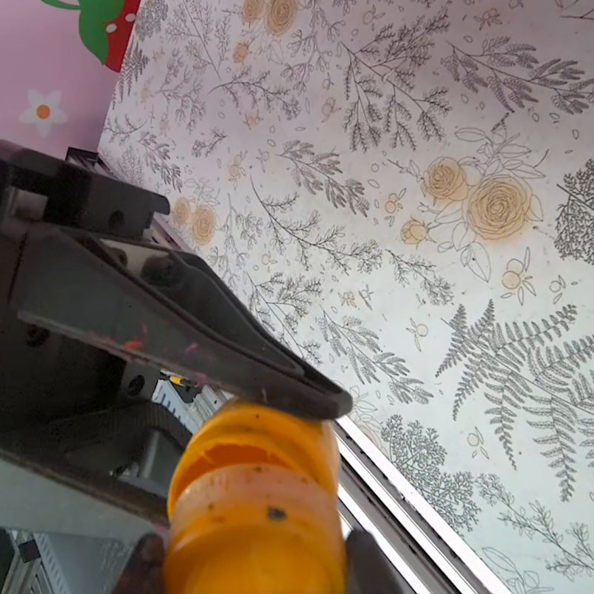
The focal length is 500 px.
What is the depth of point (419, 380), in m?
0.35
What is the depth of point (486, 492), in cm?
31.8
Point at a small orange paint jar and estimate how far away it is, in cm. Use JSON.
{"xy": [253, 566], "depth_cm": 7.8}
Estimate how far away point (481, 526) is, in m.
0.32
